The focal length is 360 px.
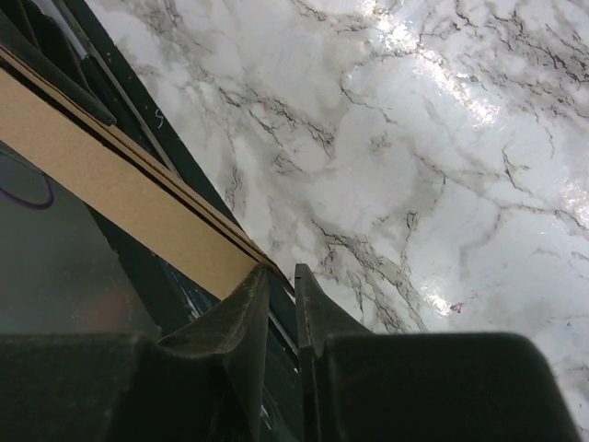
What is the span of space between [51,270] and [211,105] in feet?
1.114

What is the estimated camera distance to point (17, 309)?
53.8cm

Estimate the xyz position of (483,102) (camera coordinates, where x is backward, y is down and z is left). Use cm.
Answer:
(-23.4, -7.9, -12.2)

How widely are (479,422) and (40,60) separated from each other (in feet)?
0.605

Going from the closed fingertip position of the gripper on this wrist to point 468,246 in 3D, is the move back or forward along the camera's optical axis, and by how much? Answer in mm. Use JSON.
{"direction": "forward", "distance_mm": 96}

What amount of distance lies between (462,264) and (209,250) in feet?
0.592

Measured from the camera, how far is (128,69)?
0.390 metres

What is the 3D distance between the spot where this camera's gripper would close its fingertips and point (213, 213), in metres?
0.038

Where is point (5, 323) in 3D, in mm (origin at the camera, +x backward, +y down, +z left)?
(-558, 157, 455)

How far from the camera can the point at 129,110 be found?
396 mm

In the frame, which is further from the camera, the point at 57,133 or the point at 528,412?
the point at 57,133

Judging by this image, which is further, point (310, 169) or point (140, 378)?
point (310, 169)

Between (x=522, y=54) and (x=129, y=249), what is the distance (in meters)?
0.399

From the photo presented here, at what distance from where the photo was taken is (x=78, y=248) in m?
0.452

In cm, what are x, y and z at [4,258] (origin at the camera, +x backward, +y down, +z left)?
(-54.6, 5.4, 44.8)

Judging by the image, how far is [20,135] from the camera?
0.428 ft

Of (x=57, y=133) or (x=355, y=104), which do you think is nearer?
(x=57, y=133)

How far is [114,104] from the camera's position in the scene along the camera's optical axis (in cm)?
40.5

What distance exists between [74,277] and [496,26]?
1.690 ft

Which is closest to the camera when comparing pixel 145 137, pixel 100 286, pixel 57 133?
pixel 57 133

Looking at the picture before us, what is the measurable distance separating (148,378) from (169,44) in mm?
389

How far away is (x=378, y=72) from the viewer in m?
0.264

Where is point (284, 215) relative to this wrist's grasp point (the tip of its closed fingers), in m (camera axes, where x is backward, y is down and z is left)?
(-0.162, -0.026, 0.004)

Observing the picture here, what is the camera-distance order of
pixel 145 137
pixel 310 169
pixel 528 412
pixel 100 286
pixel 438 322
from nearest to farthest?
pixel 528 412 → pixel 438 322 → pixel 310 169 → pixel 145 137 → pixel 100 286

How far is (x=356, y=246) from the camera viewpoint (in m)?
0.283

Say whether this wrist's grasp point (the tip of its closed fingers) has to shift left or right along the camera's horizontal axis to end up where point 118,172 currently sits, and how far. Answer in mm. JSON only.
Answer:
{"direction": "left", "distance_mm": 63}

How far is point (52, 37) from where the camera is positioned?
7.09 inches
